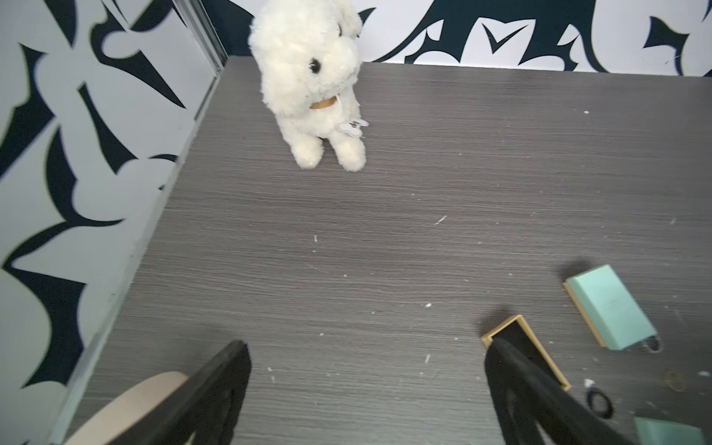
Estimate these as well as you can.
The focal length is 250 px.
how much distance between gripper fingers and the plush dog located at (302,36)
26.5 cm

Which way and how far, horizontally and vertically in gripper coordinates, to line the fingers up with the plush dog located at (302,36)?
5.9 cm left and 12.3 cm up

